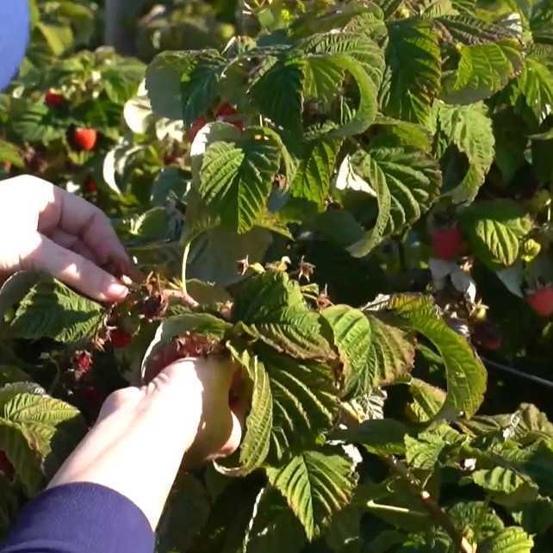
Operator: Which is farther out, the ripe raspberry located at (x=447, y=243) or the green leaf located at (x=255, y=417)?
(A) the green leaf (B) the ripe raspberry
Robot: (B)
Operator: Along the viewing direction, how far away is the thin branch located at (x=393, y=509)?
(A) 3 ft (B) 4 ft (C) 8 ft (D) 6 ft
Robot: (B)
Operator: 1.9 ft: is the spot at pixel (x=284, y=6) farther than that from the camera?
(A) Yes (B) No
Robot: (A)
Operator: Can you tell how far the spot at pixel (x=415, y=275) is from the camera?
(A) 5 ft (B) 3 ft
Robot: (A)
